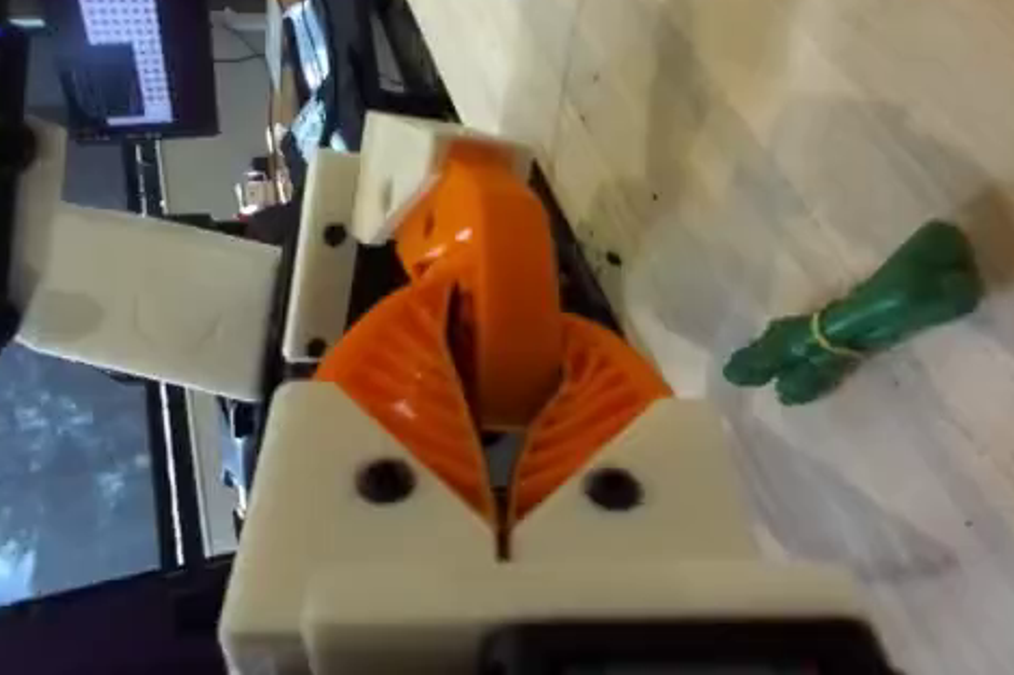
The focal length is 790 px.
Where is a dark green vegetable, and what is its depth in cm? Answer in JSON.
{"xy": [926, 290], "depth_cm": 23.6}
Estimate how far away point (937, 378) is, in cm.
25.6
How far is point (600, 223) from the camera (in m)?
0.443
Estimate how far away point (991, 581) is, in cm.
24.7
